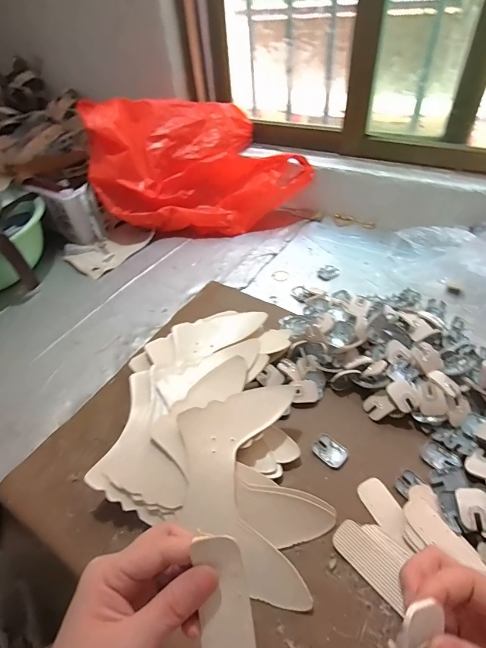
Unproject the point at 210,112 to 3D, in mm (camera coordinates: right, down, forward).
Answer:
(-78, -503, 841)

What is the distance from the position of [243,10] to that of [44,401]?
0.925 meters

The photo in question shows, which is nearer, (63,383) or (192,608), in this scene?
(192,608)

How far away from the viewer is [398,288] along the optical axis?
0.629 metres

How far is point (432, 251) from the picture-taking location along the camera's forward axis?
626 millimetres

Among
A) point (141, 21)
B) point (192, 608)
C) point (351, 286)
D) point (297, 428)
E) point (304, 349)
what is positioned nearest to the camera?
point (192, 608)

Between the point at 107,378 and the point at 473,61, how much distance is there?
82.6cm

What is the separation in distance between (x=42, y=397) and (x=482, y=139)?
38.62 inches

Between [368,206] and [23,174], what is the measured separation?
77.8 centimetres

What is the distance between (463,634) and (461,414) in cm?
27.3

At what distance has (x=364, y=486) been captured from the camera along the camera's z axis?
0.402 meters

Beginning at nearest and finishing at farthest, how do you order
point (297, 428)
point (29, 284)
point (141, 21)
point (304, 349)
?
point (297, 428), point (304, 349), point (29, 284), point (141, 21)

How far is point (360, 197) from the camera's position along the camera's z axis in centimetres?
78.7

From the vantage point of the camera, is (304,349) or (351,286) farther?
(351,286)

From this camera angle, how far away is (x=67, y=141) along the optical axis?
0.962 meters

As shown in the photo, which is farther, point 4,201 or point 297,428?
point 4,201

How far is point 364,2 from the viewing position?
620 mm

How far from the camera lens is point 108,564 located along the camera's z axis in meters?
0.220

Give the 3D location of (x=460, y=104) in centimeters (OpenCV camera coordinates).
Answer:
(41.1, -41.6, 66.6)

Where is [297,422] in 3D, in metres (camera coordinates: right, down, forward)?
(0.073, 0.130, 0.466)

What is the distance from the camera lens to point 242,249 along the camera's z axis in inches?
30.53

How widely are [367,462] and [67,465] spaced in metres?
0.372

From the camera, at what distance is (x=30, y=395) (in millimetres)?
534
